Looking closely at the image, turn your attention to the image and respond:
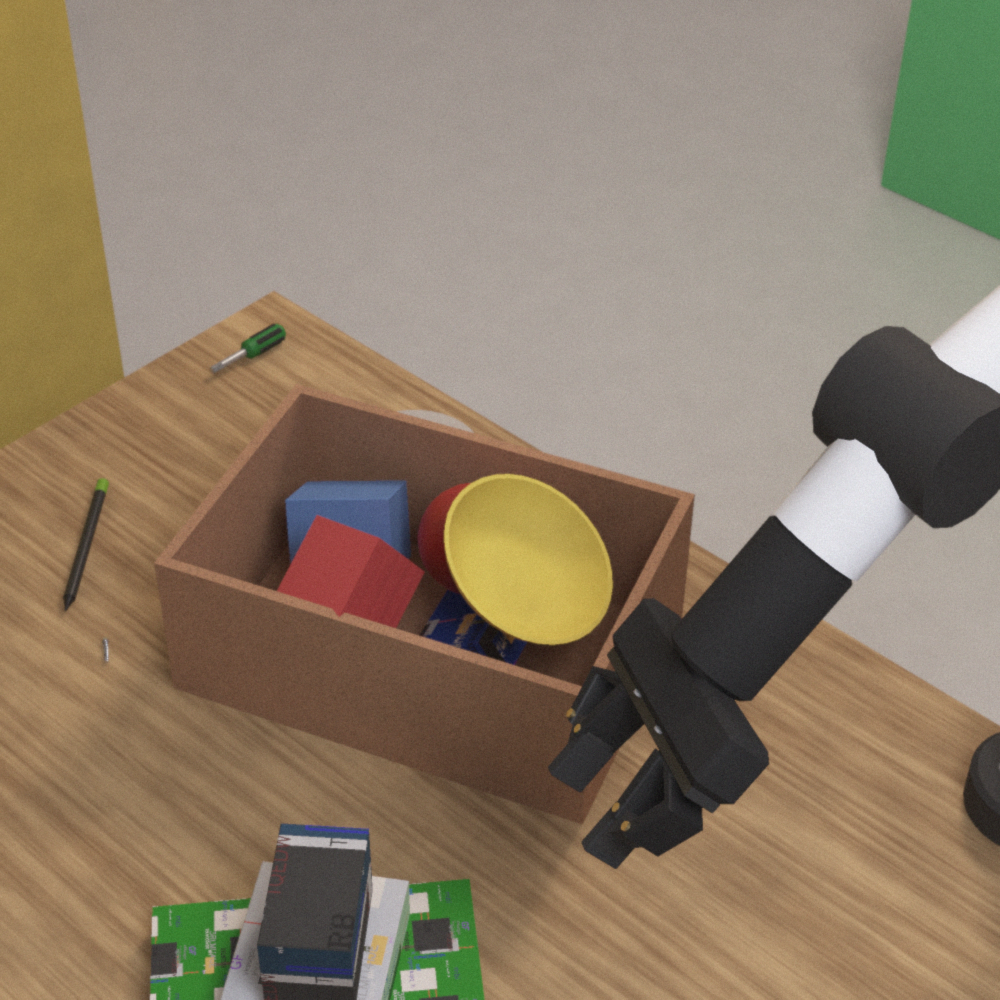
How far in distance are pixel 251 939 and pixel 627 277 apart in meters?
1.81

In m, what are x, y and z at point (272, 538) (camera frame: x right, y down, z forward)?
(-0.165, 0.028, 1.384)

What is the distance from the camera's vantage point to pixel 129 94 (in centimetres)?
315.4

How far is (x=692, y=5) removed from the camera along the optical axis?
3395mm

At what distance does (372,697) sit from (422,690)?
4.2 centimetres

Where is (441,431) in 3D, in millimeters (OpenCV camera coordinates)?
(-41, -48, 1332)

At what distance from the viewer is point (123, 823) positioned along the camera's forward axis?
4.026 feet

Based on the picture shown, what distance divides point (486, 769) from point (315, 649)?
0.14 metres

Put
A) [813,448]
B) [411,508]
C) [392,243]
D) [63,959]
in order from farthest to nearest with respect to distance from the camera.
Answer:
1. [392,243]
2. [813,448]
3. [411,508]
4. [63,959]

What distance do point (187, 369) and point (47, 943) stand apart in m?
0.56

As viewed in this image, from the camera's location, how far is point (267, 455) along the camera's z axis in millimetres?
1336

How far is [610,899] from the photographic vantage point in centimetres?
118.7

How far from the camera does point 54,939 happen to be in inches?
45.73

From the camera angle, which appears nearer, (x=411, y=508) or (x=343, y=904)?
(x=343, y=904)

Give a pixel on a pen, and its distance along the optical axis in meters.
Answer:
[85,543], 1.406 meters

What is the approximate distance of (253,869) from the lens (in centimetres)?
120.1

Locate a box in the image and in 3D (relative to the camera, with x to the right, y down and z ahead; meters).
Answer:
(316, 913), at (-0.100, 0.225, 1.039)

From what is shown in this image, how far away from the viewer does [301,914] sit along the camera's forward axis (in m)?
1.04

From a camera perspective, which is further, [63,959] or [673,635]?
[63,959]
